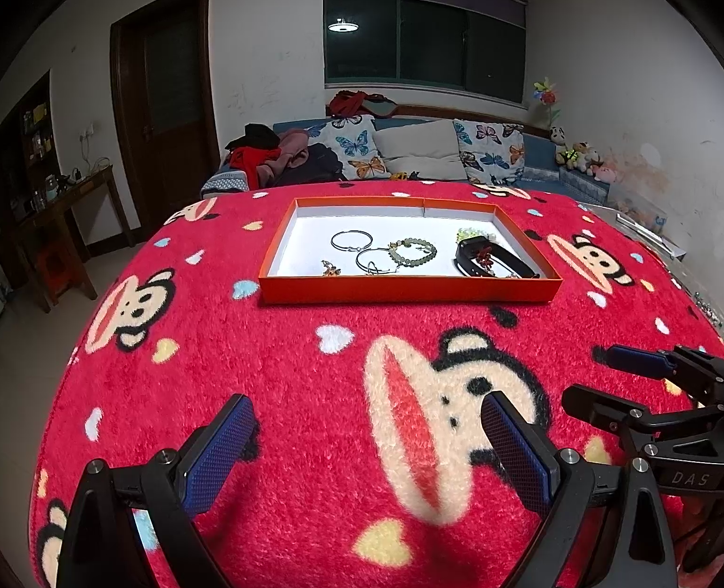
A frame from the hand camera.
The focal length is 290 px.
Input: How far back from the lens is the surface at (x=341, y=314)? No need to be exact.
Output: 25 centimeters
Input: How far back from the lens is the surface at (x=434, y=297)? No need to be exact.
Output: 26 centimeters
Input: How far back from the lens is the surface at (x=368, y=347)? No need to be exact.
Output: 22 centimeters
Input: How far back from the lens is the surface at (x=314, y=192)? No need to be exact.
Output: 50 centimeters
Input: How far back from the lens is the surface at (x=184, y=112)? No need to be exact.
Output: 156 centimeters
